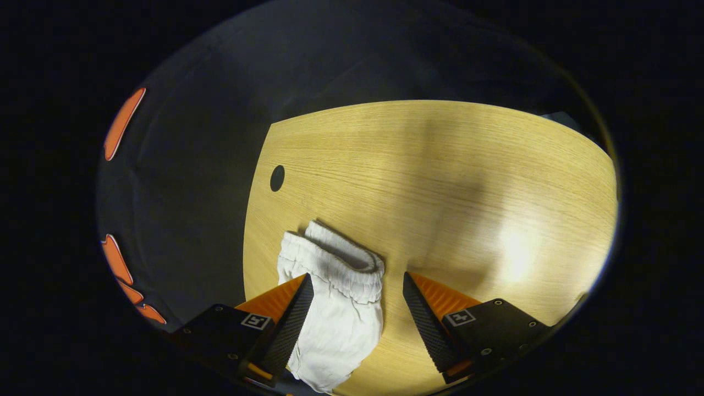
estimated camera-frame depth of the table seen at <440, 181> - 5.7 in
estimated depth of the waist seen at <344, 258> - 7.3 in
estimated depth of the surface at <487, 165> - 4.6 in
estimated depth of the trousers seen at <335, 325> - 6.7 in
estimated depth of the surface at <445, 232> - 5.3 in
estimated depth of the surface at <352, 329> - 6.1 in
